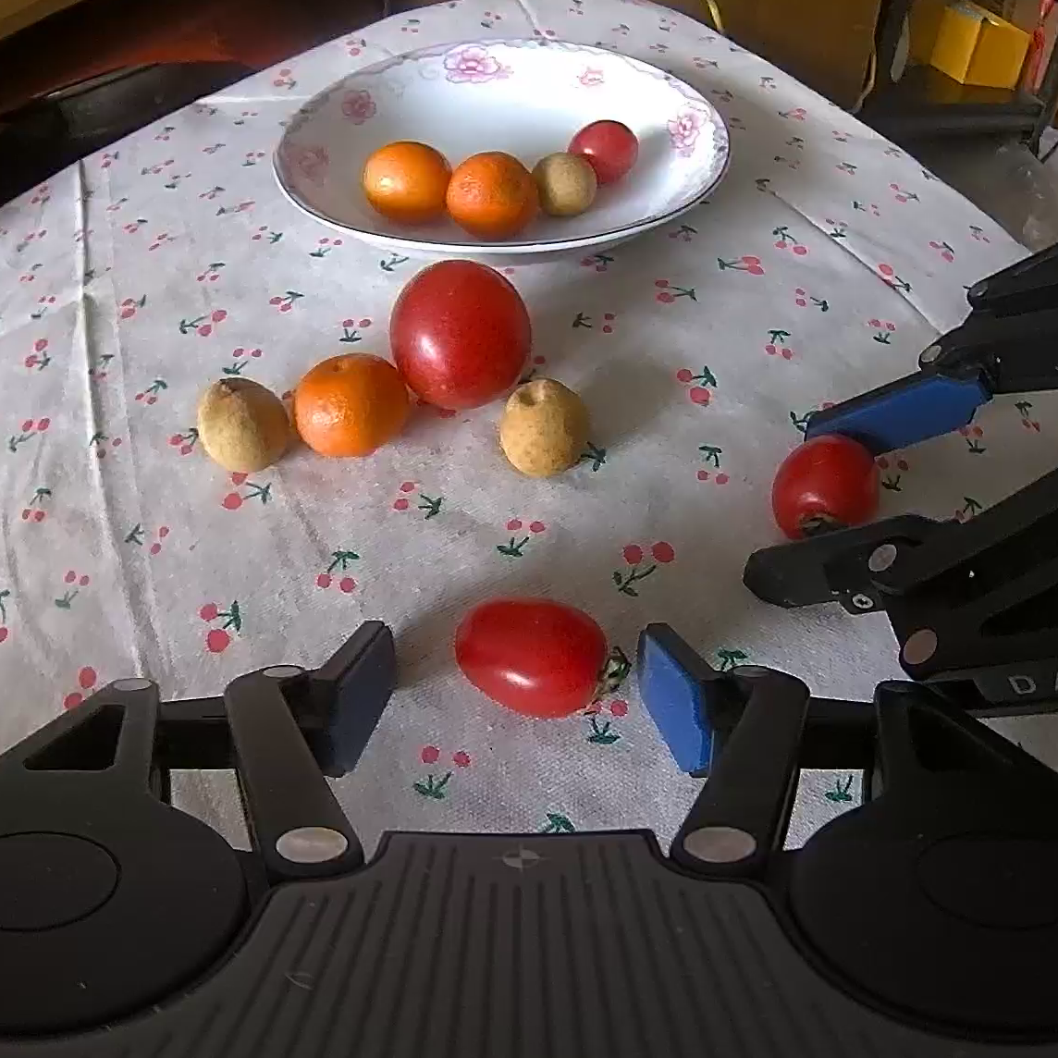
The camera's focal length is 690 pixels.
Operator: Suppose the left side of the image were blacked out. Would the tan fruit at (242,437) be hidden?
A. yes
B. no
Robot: A.
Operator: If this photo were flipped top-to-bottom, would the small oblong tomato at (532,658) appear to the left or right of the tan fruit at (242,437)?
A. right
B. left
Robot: A.
